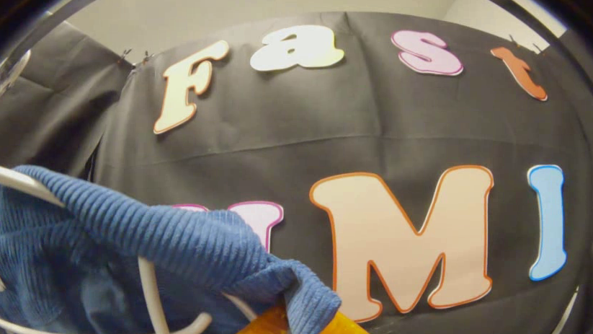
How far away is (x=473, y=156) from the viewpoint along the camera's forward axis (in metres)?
0.36

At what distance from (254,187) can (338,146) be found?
0.19m

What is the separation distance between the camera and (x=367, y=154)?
0.41 m

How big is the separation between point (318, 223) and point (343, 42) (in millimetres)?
525

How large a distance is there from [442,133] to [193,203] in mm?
566

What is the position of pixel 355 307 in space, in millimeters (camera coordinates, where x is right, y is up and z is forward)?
(107, -279, 327)

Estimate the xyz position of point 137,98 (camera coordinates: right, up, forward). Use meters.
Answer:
(-0.587, 0.323, 0.677)

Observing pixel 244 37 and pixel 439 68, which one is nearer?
pixel 439 68

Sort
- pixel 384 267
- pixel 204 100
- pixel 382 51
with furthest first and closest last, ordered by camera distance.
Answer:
1. pixel 204 100
2. pixel 382 51
3. pixel 384 267

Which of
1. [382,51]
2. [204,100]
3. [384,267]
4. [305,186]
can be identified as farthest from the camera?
[204,100]

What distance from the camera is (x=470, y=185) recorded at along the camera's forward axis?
33.7 centimetres

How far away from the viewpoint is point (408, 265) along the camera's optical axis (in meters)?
0.33

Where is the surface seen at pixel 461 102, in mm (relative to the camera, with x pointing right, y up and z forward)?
(375, 191, 412)

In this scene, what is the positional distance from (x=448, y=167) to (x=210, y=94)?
59.7 centimetres

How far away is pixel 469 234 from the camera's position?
313 mm

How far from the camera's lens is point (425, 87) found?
1.458ft

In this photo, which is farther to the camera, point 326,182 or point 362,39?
point 362,39

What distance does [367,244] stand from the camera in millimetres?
356

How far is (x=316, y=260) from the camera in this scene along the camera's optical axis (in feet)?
1.24

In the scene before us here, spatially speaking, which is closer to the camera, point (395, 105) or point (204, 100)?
point (395, 105)

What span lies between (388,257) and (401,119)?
0.994 ft

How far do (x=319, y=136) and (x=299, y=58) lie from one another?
0.873 feet

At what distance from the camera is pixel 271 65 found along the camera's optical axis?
0.54 meters
